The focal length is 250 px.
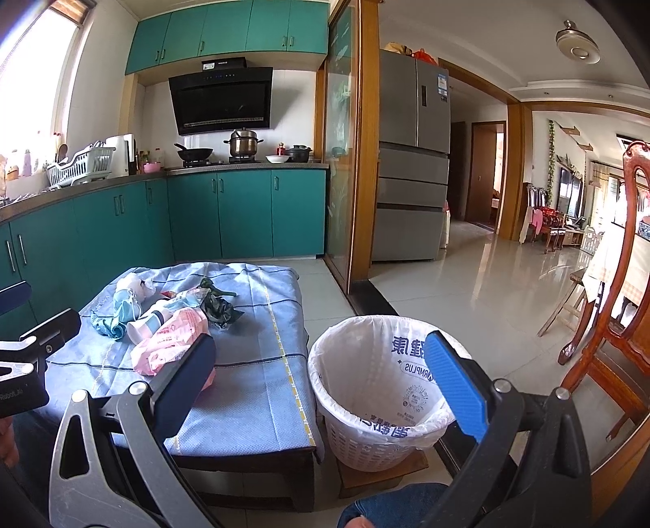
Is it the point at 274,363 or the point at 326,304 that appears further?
the point at 326,304

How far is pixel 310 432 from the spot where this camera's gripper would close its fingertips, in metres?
0.20

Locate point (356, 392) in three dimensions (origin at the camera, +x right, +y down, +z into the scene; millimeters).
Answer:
(77, 289, 505)

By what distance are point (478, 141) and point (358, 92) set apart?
13.262 feet

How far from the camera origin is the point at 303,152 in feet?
6.31

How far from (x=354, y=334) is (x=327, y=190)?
163.6cm

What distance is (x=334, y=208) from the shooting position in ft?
5.92

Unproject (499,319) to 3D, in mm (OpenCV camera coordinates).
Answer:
(1166, 364, 1314)

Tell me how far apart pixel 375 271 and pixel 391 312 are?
615 millimetres

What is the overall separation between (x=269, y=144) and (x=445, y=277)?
1.97m

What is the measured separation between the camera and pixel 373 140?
1376 mm

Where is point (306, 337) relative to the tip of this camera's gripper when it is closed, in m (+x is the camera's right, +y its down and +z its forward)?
(-0.030, 0.097, 0.307)

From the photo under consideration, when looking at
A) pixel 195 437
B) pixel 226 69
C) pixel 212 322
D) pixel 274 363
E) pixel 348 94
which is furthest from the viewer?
pixel 226 69

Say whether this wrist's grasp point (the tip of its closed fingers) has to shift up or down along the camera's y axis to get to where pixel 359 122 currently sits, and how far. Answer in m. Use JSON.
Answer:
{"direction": "up", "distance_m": 0.834}

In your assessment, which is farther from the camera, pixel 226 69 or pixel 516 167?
pixel 516 167

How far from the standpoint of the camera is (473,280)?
6.072 ft

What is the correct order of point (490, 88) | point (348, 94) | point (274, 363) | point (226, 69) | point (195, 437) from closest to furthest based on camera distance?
point (195, 437) → point (274, 363) → point (348, 94) → point (226, 69) → point (490, 88)

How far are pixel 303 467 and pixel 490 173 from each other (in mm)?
5481

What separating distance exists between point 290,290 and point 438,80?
7.180ft

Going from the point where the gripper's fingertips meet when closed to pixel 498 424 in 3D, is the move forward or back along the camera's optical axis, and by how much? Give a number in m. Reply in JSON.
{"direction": "back", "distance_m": 0.080}

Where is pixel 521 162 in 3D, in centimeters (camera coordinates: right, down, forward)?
(319.3, -161.4, 279.7)

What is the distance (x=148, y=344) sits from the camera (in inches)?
10.76

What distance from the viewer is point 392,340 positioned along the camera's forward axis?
0.50 metres

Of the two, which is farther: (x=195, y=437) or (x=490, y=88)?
(x=490, y=88)

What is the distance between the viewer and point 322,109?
2020 millimetres

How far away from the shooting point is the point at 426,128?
1708 mm

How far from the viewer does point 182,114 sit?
66.74 inches
